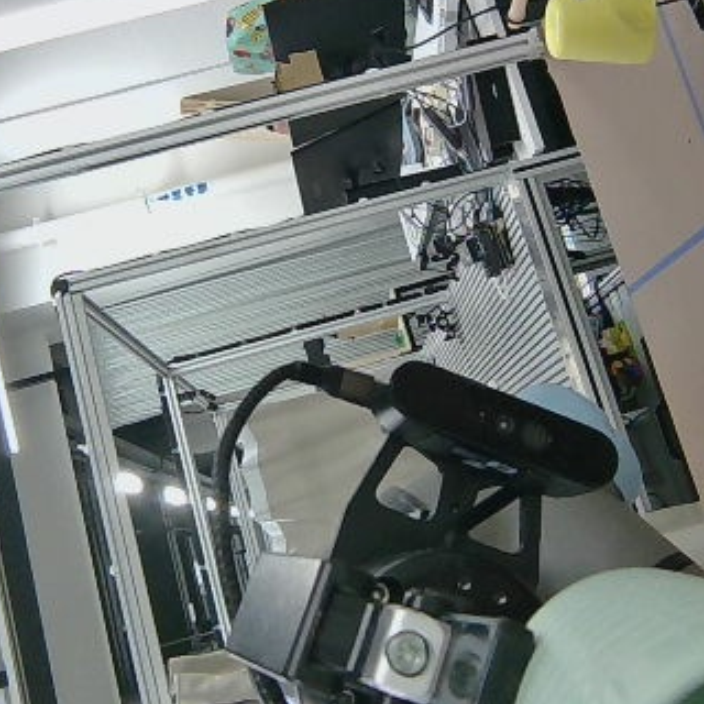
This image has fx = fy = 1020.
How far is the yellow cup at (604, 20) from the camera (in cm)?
87.4
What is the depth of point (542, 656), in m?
0.22
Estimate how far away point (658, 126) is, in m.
1.15
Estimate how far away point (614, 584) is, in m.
0.23
